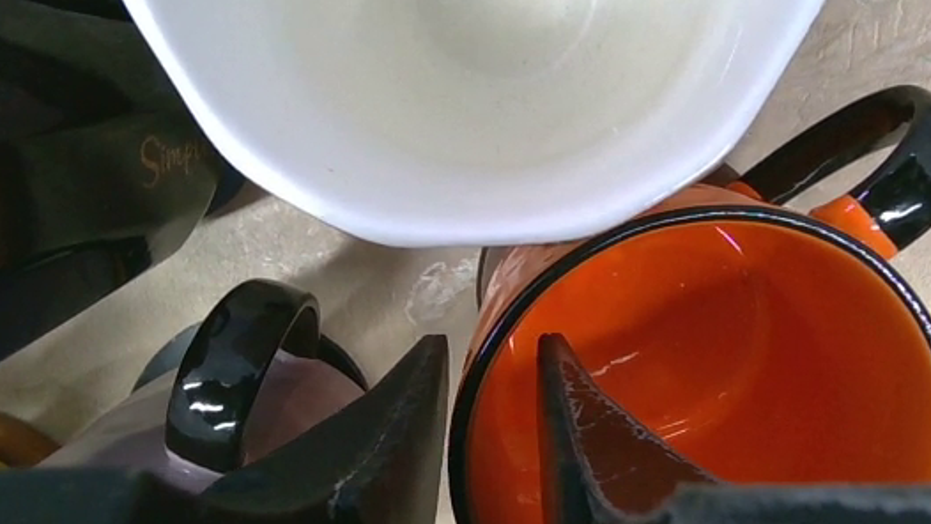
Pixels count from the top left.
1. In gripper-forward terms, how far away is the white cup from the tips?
8.6 centimeters
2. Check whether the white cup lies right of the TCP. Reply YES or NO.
NO
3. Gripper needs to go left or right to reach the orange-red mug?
right
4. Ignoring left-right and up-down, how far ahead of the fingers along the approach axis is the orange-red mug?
1.7 centimeters
